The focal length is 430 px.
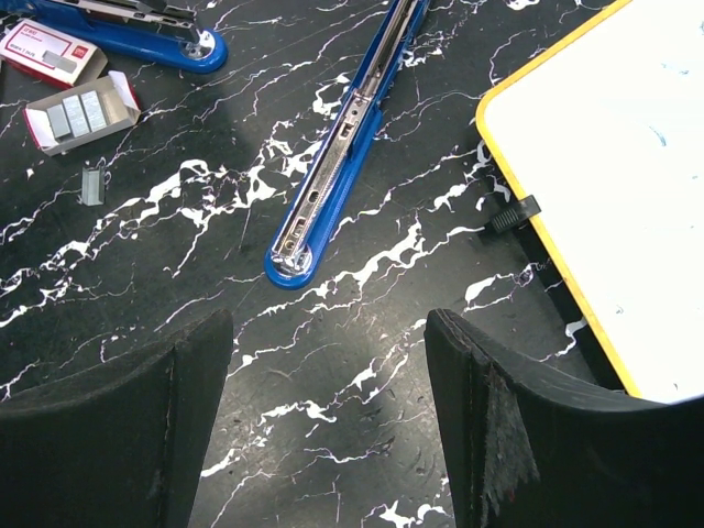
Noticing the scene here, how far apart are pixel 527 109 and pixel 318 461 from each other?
0.883 feet

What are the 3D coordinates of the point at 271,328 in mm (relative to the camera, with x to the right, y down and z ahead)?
(-56, 41, 298)

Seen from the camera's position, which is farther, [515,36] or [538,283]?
[515,36]

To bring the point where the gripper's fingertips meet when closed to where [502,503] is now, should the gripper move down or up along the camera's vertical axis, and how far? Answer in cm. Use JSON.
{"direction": "down", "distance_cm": 2.9}

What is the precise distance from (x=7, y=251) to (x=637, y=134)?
42.9 centimetres

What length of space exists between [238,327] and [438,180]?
180mm

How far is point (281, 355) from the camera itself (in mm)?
293

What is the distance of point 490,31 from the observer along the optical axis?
14.00 inches

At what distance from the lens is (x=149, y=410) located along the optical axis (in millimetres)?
86

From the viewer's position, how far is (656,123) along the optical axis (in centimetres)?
25.4

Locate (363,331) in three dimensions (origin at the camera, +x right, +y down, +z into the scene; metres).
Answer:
(0.007, 0.044, 0.298)

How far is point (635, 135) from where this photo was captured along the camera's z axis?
0.259 meters

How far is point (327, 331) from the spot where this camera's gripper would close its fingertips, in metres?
0.151

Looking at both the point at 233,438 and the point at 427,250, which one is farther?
the point at 427,250

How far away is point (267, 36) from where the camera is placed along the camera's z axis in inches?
13.86

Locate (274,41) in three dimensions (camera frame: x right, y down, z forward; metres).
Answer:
(-0.064, -0.185, 0.351)

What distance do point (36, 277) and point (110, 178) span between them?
0.286 feet

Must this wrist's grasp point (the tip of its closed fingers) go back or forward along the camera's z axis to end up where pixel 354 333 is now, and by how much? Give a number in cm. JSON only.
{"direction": "forward", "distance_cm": 14.8}

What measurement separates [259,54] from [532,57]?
223mm

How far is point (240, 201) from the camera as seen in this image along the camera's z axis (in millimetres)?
318

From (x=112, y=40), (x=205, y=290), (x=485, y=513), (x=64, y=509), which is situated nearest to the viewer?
(x=64, y=509)

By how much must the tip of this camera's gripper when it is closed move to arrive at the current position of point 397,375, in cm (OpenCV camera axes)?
(3.8, 5.6, 14.2)

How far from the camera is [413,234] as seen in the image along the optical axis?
1.031ft

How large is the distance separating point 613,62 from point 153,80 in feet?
1.080

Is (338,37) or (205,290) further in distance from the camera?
(338,37)

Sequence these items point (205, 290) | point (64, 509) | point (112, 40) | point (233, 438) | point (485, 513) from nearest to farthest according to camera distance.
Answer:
1. point (64, 509)
2. point (485, 513)
3. point (233, 438)
4. point (205, 290)
5. point (112, 40)

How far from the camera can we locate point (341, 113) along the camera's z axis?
30.4 cm
